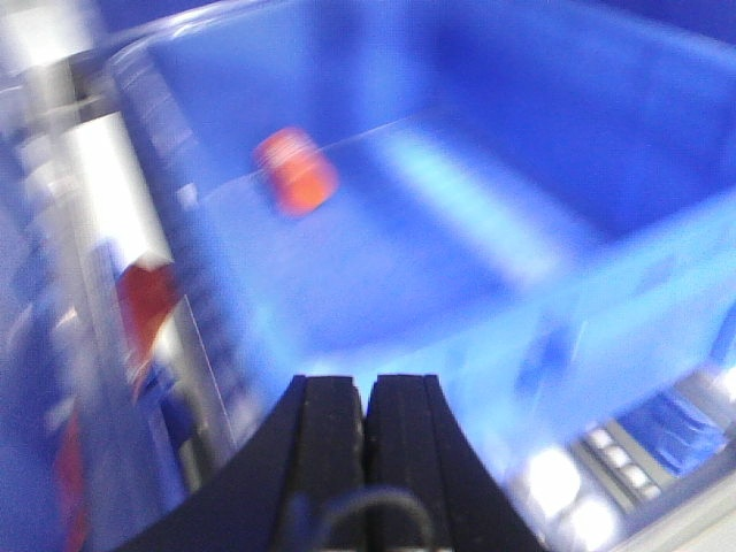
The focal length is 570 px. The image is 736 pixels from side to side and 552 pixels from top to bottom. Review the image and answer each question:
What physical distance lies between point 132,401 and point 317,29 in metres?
0.364

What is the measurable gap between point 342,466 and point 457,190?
468 mm

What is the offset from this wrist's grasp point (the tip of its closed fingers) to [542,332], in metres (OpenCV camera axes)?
(0.076, 0.004, 0.112)

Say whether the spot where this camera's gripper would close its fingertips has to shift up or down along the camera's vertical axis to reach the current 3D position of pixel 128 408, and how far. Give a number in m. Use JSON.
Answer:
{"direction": "down", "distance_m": 0.079}

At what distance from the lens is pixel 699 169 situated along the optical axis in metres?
0.368

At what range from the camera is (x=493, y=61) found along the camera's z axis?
0.522 meters

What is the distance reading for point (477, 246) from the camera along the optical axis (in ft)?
1.572

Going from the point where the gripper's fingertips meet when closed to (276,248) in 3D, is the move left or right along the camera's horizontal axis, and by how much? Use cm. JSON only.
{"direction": "left", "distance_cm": 7.0}

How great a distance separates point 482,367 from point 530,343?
0.079 ft

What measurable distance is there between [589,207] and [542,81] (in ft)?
0.367

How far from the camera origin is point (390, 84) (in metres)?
0.603

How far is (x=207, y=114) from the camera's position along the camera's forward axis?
53.1 cm

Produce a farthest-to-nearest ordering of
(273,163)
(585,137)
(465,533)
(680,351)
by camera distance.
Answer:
1. (273,163)
2. (585,137)
3. (680,351)
4. (465,533)

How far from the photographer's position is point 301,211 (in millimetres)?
533

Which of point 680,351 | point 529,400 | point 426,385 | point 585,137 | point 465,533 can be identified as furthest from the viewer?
point 585,137

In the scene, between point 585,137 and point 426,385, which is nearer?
point 426,385

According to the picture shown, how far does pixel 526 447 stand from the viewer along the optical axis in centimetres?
30.6

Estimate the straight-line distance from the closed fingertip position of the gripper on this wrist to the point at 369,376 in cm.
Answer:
7.8

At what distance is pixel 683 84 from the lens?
14.16 inches

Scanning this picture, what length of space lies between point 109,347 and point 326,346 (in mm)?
163

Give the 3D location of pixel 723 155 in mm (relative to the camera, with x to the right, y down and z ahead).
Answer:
(227, -58, 351)

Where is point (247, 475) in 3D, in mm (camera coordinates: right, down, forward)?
(-16, 34, 87)

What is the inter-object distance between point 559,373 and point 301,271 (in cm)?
26.4

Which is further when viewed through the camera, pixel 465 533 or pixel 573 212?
pixel 573 212

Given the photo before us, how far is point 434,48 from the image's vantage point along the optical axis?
23.47 inches

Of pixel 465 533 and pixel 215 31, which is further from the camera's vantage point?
pixel 215 31

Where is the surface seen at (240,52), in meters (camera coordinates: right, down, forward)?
(-0.103, -0.179, 0.518)
